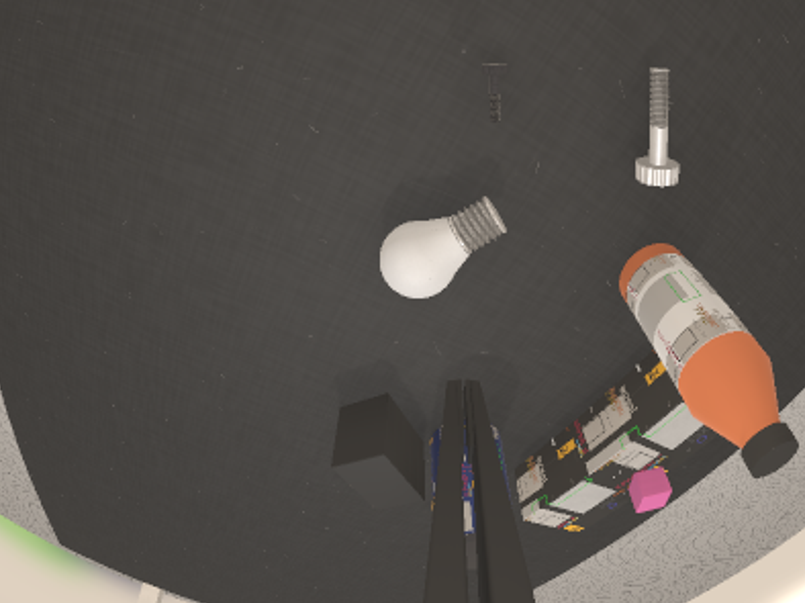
Based on this wrist cam shot, is pixel (640, 501) left of where the TCP is now? Answer yes or no. No
Determine the axial distance between the fingertips and the bulb seen at (436, 248). Measure in centimetres. Around 11.5 cm to go.
The gripper tips — how far from the bottle seen at (707, 356) in centimetres? Distance is 14.8 cm.
Does the cube seen at (650, 489) appear on the right-hand side relative to the gripper? Answer yes or no. Yes
whats the distance to the box seen at (609, 450) from the gripper fingers
Measure in centimetres. Close to 25.4 cm.
Which direction and how far sideways to align the fingertips with the bolt seen at (656, 164) in centimetres? Estimate: 12.7 cm to the right.
What lateral correction lines the TCP up with the bulb seen at (436, 248) in centimetres? Best guess: 1.0 cm to the left.
